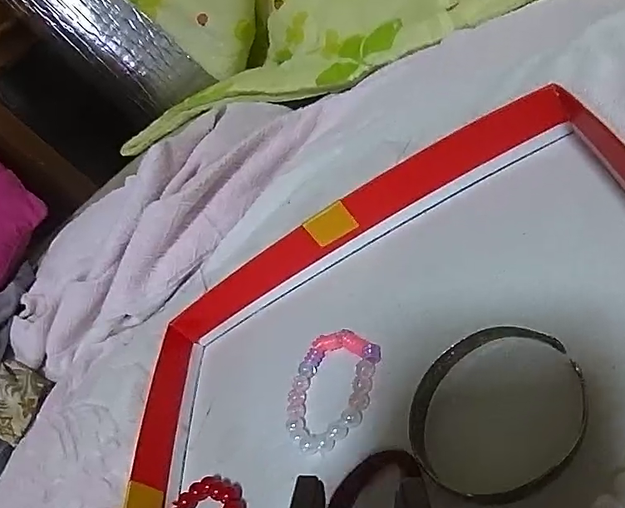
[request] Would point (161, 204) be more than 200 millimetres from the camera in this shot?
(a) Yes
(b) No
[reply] (a) Yes
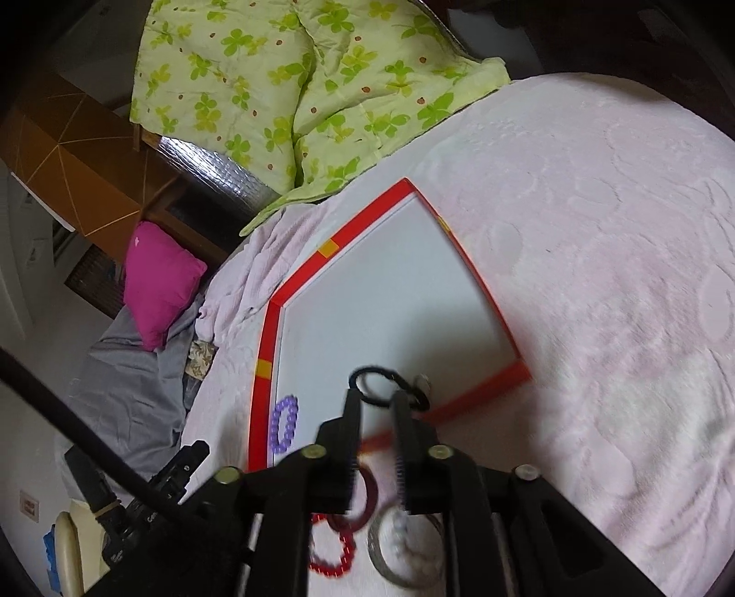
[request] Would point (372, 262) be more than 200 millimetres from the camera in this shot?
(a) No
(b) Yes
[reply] (b) Yes
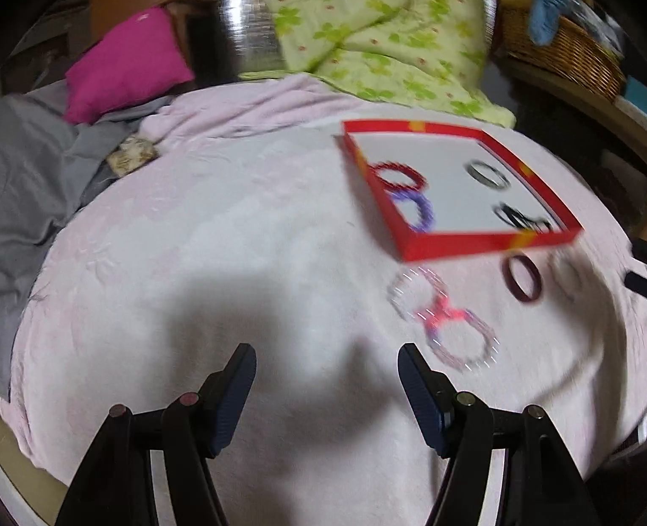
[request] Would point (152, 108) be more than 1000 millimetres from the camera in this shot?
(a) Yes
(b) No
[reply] (b) No
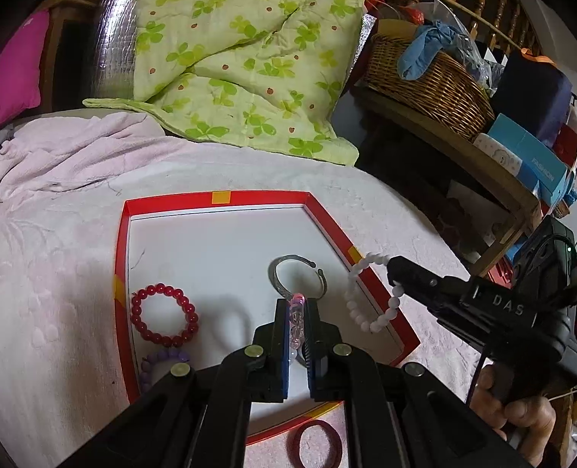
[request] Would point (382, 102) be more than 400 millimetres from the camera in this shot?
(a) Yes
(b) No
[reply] (a) Yes
